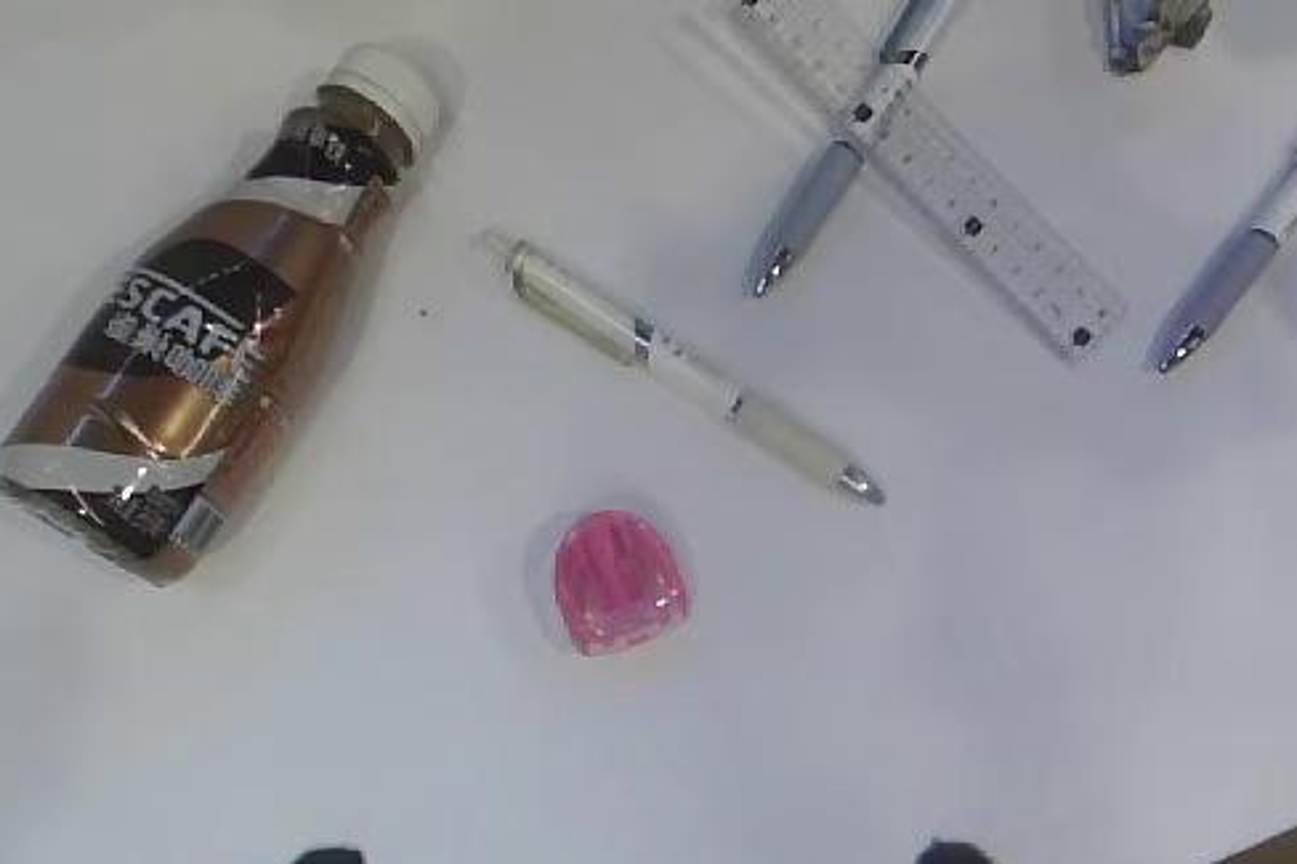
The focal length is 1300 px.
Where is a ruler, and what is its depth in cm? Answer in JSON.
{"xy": [817, 51], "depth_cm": 42.7}
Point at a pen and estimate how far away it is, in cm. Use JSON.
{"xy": [546, 285], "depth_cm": 40.5}
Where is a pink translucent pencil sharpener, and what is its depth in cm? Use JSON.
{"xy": [623, 596], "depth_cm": 38.7}
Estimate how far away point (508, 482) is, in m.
0.406
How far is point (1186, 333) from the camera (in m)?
0.418
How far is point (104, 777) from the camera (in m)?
0.388
